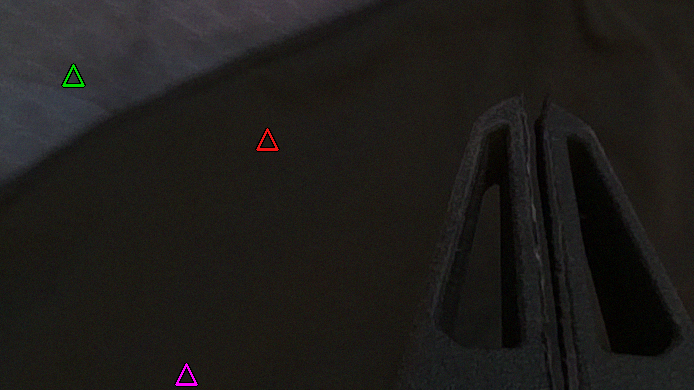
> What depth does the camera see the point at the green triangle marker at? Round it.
7 inches.
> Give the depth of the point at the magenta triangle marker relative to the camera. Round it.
7 inches.
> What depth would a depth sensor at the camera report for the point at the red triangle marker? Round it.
7 inches.
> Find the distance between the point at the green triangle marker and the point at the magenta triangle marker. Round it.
3 inches.
